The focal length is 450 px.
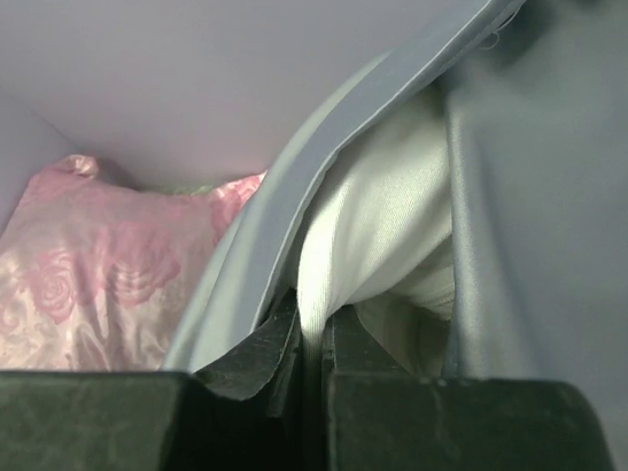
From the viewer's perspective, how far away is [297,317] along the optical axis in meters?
0.11

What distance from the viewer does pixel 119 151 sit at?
88.9 cm

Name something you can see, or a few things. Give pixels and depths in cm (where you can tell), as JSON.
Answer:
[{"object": "pillowcase", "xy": [567, 170]}, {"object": "white pillow", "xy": [377, 230], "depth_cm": 12.2}]

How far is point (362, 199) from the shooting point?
0.12 metres

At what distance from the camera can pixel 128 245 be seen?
71.0 centimetres

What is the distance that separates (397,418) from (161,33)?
2.216 ft

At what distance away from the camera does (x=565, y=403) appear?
0.103ft

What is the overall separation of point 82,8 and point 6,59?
21.0cm

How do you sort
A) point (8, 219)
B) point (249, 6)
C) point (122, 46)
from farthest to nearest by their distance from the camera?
point (8, 219) → point (122, 46) → point (249, 6)

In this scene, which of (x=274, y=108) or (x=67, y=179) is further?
(x=67, y=179)

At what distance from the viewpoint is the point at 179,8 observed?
56.6 centimetres

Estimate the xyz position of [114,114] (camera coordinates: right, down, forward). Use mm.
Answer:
(-342, -208, 787)

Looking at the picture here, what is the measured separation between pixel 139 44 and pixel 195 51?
8.1 cm

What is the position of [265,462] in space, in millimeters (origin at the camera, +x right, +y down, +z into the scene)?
(-6, 31, 61)

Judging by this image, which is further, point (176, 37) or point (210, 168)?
point (210, 168)

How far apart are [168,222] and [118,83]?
0.23 metres

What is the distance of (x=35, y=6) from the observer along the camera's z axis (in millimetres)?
607

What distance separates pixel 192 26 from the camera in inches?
23.17
